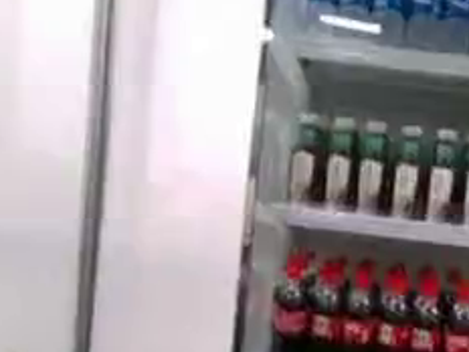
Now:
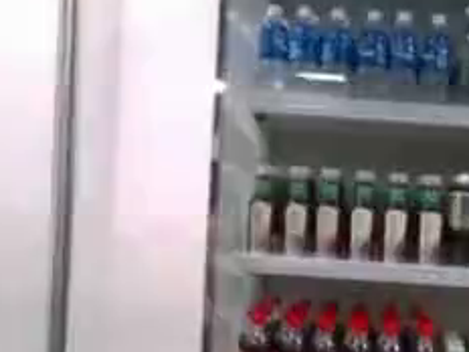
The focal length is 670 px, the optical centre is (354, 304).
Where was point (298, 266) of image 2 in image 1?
[336, 221]
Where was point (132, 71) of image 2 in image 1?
[173, 10]
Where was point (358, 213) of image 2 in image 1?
[403, 169]
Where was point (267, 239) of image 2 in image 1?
[308, 192]
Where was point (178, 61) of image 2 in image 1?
[221, 1]
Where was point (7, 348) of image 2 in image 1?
[37, 288]
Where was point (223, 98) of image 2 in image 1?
[269, 42]
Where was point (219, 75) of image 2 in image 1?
[268, 16]
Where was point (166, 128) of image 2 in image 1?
[206, 71]
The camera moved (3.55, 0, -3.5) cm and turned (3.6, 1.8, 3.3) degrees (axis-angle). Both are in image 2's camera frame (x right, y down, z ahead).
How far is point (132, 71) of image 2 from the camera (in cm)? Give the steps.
In image 1: (173, 10)
Lens distortion: small
Corrected for the turn = (173, 10) rotated by (-3.6, -1.8, -3.3) degrees = (140, 68)
Parallax in x = 140 - 132 = 8 px, too small to triangulate
Depth ≈ 203.6 cm
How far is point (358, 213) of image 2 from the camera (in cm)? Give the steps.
In image 1: (403, 169)
Lens distortion: small
Corrected for the turn = (403, 169) rotated by (-3.6, -1.8, -3.3) degrees = (375, 211)
Parallax in x = 375 - 358 = 17 px
Pixels from centre = 375 - 354 = 21 px
Depth = (focal length * move right - pixels from centre * move ahead) / parallax = (670 * 3.55 - 21 * (-3.5)) / 17 = (2378.5 - (-73.5)) / 17 = 2452 / 17 = 144.2 cm
